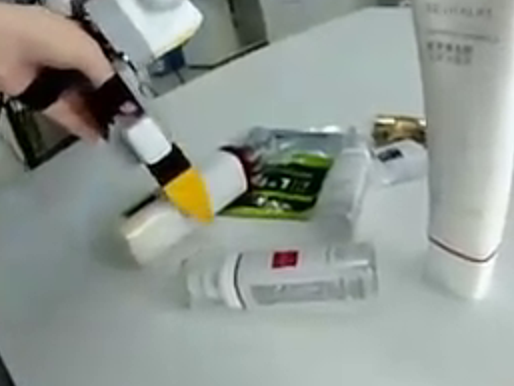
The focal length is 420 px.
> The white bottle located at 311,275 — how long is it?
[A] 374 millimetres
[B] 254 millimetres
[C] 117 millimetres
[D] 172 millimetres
C
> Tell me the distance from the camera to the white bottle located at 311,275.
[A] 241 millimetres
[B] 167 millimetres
A
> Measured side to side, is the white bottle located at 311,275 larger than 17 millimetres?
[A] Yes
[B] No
A
